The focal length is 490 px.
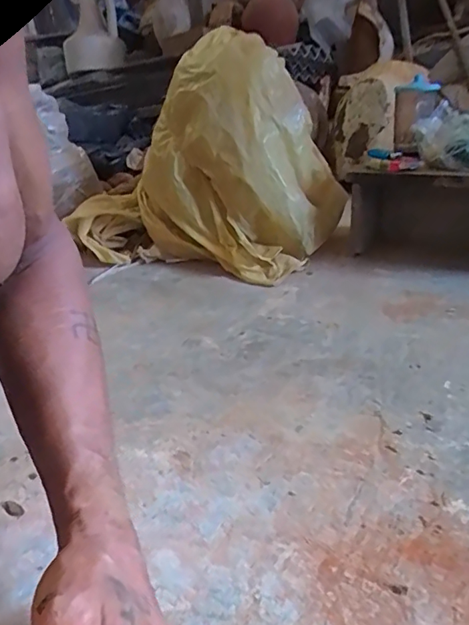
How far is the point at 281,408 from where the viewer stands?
20.43 inches

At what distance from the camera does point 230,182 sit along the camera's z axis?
2.789ft

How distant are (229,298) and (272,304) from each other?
0.229 feet

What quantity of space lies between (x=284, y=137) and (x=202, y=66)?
8.95 inches

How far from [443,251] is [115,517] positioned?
828mm

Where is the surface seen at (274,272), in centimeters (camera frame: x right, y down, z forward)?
(7.1, -7.0, 86.1)

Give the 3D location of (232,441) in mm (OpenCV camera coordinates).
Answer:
(-2, 125, 477)

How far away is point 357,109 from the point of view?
1.305 meters

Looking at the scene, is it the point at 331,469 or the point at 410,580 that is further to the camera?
the point at 331,469

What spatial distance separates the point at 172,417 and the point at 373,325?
30.5 cm

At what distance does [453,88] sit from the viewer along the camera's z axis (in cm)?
176.9

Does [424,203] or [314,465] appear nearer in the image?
[314,465]

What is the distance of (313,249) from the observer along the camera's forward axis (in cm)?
90.6

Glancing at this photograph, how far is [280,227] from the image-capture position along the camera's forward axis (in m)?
0.872

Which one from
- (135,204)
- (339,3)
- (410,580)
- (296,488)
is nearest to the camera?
(410,580)

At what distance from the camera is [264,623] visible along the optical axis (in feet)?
1.038

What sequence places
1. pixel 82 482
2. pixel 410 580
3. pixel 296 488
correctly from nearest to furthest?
pixel 82 482, pixel 410 580, pixel 296 488

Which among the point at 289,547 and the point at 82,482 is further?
the point at 289,547

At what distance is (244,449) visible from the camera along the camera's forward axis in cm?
46.7

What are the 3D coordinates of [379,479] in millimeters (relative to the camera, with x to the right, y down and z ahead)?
(124, 143, 420)

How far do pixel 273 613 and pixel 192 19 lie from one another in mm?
1962

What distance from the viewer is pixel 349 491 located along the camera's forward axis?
410mm
